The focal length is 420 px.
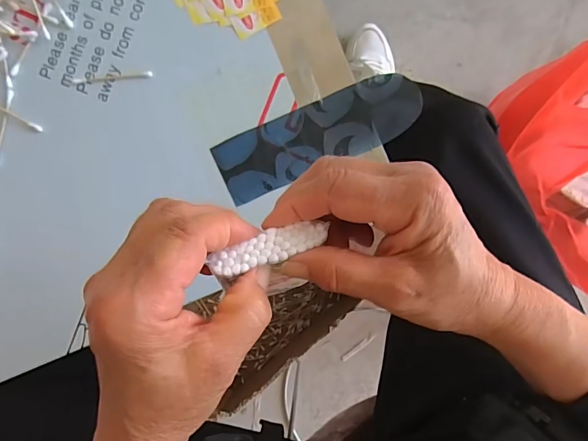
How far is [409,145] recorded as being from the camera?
0.38 m

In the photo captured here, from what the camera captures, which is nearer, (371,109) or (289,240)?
(289,240)

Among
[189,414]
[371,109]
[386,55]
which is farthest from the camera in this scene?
[386,55]

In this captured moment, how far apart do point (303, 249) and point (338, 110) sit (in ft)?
0.72

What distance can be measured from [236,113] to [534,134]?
1.346 feet

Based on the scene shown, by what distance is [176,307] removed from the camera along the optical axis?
17.2 centimetres

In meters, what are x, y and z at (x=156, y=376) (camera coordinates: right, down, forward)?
(-0.055, 0.063, 0.166)

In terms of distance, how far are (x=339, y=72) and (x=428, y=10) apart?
23.18 inches

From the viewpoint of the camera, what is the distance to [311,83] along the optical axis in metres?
0.39

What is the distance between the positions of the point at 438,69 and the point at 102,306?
33.33 inches

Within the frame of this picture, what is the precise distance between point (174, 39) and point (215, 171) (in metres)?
0.13

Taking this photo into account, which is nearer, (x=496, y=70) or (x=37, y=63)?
(x=37, y=63)

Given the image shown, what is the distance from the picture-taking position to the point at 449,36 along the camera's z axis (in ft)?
2.79

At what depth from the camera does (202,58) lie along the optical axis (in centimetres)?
39.7

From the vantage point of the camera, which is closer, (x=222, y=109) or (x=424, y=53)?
(x=222, y=109)

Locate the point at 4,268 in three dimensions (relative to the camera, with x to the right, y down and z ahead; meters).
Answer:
(-0.280, 0.047, 0.409)

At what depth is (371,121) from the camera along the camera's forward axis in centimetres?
38.7

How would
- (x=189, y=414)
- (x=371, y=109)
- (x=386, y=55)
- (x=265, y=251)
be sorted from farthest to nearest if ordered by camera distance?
(x=386, y=55)
(x=371, y=109)
(x=265, y=251)
(x=189, y=414)

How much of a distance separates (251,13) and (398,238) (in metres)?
0.30

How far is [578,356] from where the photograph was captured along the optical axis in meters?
0.19

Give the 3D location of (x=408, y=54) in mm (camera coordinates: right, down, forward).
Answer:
(232, -332, 857)

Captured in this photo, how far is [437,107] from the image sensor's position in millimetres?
381

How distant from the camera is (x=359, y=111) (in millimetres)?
388
